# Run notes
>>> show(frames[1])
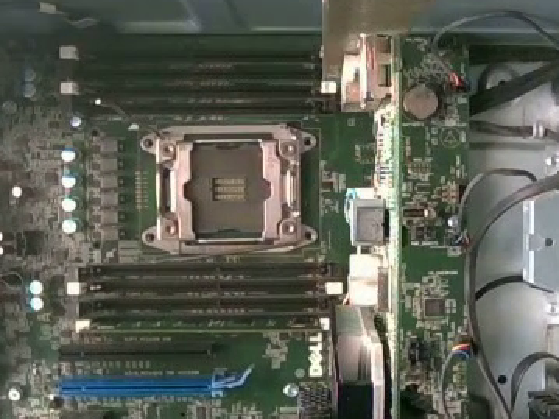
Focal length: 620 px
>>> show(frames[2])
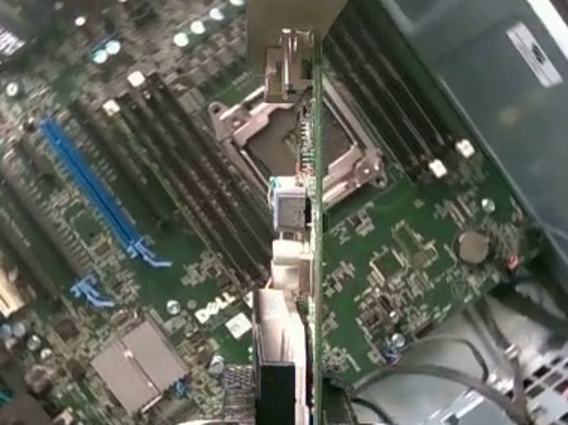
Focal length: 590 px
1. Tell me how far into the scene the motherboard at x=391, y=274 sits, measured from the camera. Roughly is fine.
37 cm.
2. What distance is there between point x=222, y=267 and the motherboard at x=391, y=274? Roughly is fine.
10 cm.
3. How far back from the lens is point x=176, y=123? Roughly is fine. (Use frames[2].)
36 cm.
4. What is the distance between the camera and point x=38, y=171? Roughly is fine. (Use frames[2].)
35 cm.
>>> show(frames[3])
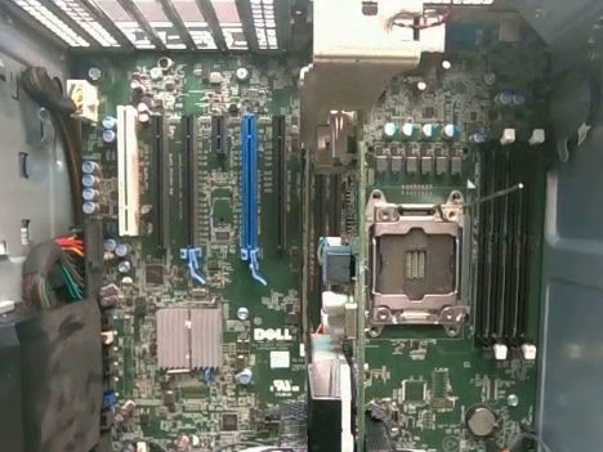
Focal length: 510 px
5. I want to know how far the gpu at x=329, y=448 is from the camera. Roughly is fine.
11 cm.
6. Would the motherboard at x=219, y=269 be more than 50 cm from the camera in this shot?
No.
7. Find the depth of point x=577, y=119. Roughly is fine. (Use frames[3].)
32 cm.
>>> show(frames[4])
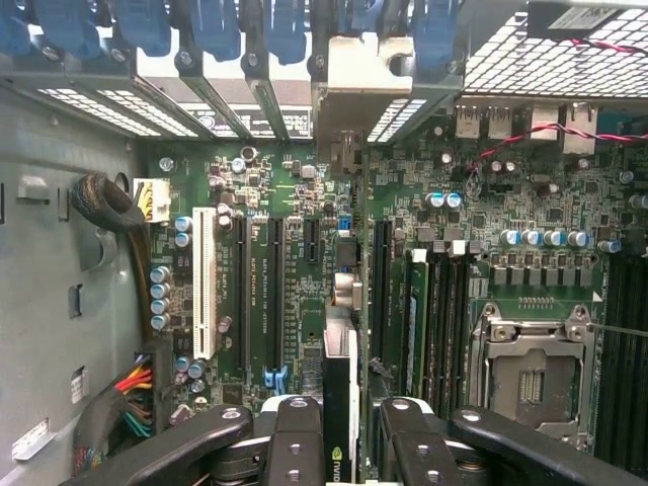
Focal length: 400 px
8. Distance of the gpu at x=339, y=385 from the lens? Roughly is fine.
12 cm.
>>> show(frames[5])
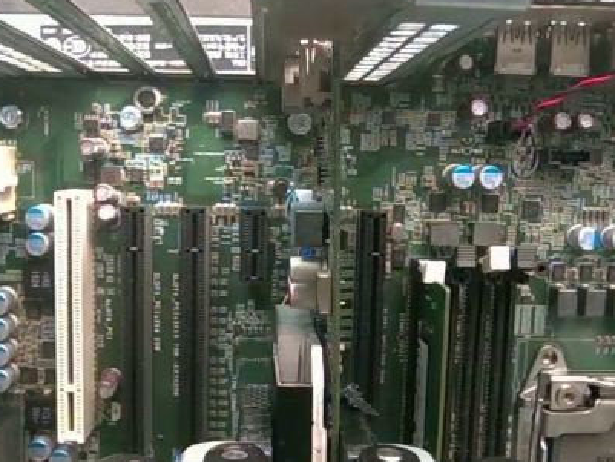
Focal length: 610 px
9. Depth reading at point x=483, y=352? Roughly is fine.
22 cm.
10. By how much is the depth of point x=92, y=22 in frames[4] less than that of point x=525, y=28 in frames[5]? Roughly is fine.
8 cm.
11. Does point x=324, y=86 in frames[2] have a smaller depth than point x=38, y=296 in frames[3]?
No.
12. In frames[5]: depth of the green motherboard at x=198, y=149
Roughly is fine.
21 cm.
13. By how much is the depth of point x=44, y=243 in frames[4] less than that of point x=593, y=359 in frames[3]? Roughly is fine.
14 cm.
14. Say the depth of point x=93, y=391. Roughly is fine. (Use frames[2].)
36 cm.
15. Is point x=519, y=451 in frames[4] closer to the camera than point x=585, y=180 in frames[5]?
Yes.
